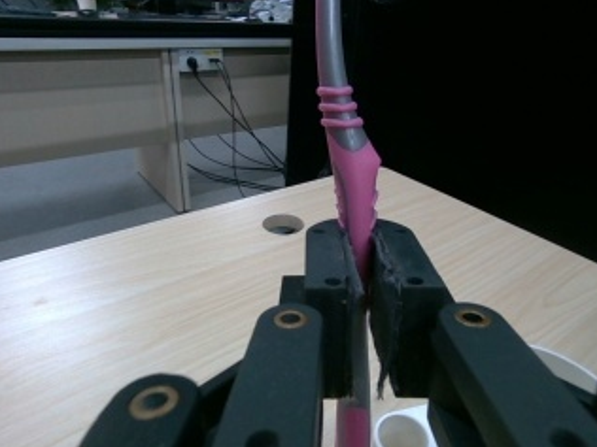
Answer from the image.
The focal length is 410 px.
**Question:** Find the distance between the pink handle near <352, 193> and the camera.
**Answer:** 8.9 cm

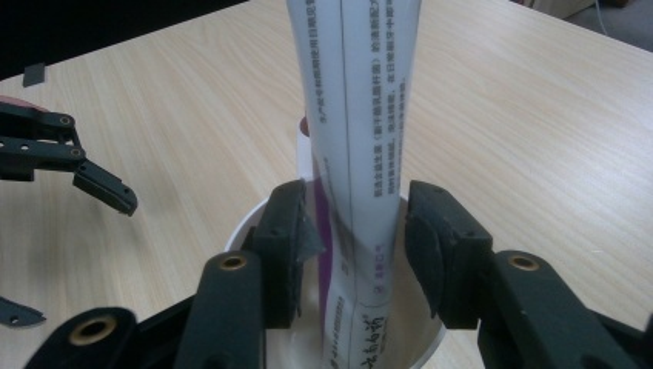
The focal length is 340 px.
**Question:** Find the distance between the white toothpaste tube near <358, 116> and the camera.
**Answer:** 7.2 cm

